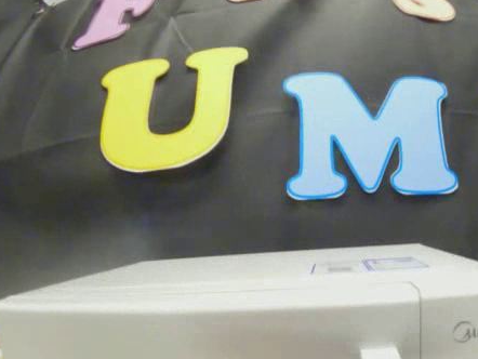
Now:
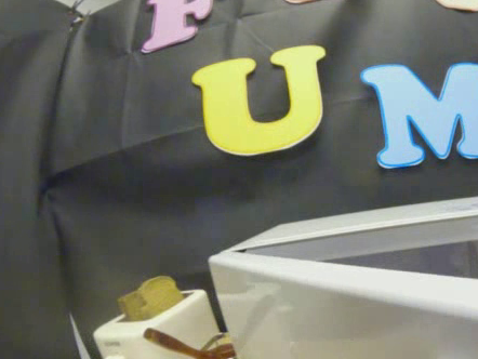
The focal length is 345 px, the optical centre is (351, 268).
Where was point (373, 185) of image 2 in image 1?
[279, 219]
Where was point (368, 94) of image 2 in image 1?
[289, 107]
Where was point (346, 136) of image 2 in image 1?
[257, 156]
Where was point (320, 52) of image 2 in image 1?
[242, 55]
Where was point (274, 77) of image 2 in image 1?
[185, 81]
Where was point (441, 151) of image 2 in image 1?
[369, 183]
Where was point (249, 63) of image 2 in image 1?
[162, 64]
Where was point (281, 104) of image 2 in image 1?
[185, 113]
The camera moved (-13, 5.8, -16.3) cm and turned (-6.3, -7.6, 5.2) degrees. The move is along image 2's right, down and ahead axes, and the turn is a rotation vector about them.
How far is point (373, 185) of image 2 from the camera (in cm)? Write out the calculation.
In image 1: (279, 219)
Lens distortion: too large to triangulate
Depth by eye ≈ 81.8 cm
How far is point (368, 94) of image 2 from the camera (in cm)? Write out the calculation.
In image 1: (289, 107)
Lens distortion: too large to triangulate
Depth by eye ≈ 77.9 cm
